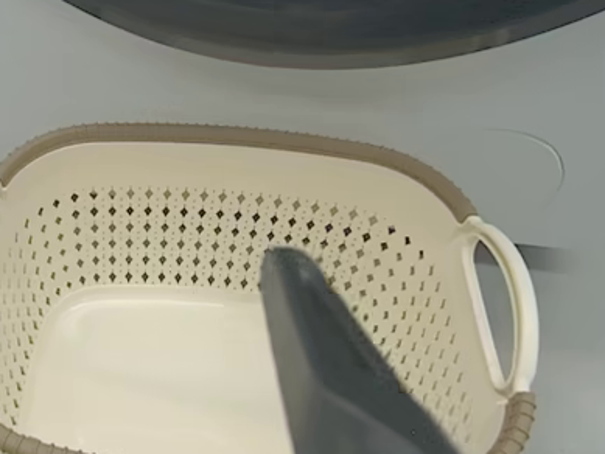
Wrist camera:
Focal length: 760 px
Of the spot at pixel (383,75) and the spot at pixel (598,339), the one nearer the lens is the spot at pixel (383,75).
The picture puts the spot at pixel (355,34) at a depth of 41.1 cm.
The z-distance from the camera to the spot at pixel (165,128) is 47.7 cm.
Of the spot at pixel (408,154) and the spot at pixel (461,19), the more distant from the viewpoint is the spot at pixel (408,154).
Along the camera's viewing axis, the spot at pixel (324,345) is 8.7 cm out.
